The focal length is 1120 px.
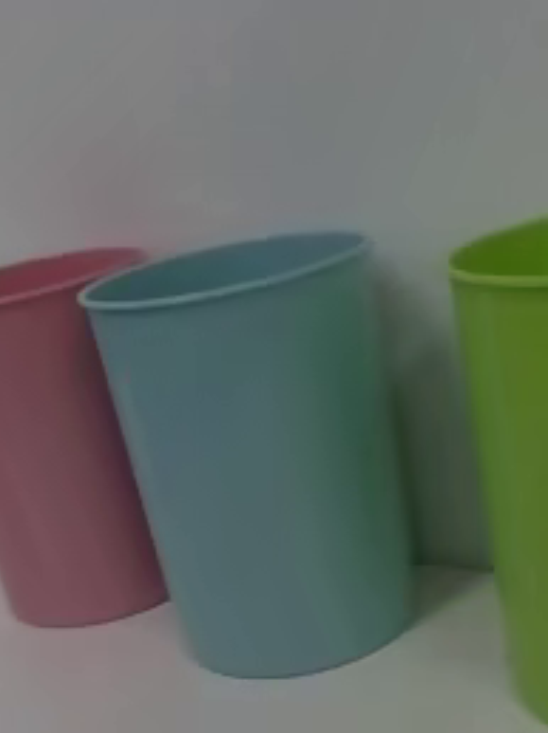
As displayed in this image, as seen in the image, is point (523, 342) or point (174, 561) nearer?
point (523, 342)

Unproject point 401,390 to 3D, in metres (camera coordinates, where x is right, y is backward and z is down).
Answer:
(0.076, -0.676, 0.016)

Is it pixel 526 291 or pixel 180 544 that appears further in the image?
pixel 180 544

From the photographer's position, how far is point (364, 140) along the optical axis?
0.630 m

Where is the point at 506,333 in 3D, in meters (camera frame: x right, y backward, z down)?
(0.091, -0.444, -0.012)

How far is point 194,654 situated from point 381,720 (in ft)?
0.453

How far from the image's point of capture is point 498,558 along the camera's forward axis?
1.677 feet

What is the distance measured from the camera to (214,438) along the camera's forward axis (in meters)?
0.565

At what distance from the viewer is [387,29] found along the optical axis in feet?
1.954

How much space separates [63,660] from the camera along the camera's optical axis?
2.265 feet

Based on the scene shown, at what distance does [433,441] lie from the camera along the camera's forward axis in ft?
2.224

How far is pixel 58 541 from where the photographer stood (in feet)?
2.321

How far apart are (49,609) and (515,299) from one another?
0.424m

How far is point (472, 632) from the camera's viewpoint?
62.0 centimetres

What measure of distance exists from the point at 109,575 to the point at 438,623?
0.218 metres

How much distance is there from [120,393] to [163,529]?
8.1cm

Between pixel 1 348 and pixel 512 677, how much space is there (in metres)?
0.338

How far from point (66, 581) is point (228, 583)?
0.165 meters

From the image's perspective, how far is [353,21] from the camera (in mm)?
605

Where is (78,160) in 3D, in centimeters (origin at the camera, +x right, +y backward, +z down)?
(-12.7, -76.7, -13.0)
